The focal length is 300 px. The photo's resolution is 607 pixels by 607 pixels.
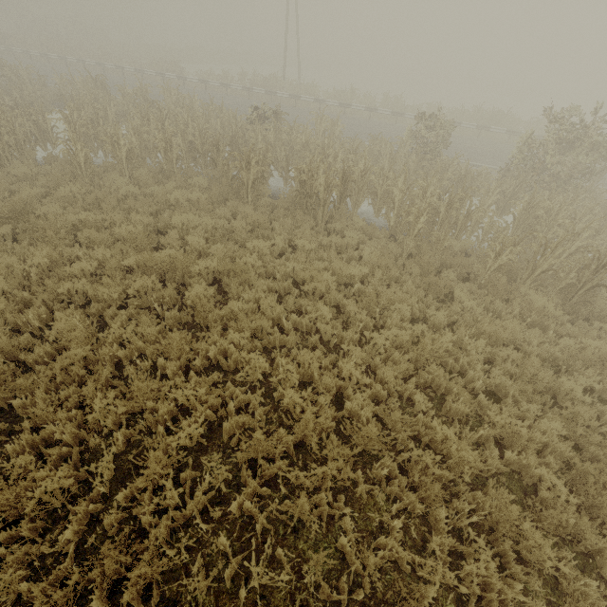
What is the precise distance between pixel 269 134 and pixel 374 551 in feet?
45.8

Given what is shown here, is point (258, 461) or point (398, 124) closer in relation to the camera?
point (258, 461)

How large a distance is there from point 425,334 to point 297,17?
110 feet

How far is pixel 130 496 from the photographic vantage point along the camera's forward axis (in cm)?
383

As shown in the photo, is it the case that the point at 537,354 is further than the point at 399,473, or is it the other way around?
the point at 537,354

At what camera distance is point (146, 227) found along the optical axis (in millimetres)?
8391

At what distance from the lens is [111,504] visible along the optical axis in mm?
3779

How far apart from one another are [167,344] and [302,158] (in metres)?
10.1

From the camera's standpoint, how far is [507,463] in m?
4.59

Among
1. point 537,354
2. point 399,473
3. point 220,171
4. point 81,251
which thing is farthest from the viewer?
point 220,171

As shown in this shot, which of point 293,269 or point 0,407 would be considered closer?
point 0,407

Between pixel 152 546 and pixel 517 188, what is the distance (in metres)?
14.3

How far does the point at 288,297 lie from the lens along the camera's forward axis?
6.93 meters

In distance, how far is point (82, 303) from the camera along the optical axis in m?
6.27

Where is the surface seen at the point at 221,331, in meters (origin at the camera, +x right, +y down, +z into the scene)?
(-1.58, 0.54, 5.84)

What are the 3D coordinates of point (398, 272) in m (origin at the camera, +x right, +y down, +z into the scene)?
(2.41, -0.78, 7.69)

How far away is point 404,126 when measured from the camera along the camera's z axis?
22188 millimetres

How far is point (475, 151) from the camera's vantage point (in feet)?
59.5

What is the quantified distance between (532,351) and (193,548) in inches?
267

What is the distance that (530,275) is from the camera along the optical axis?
7512 millimetres

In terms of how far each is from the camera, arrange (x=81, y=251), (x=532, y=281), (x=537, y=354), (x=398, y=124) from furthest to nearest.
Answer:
(x=398, y=124) > (x=532, y=281) > (x=81, y=251) > (x=537, y=354)

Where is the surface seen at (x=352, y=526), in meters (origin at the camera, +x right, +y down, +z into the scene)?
(0.59, 2.70, 3.67)
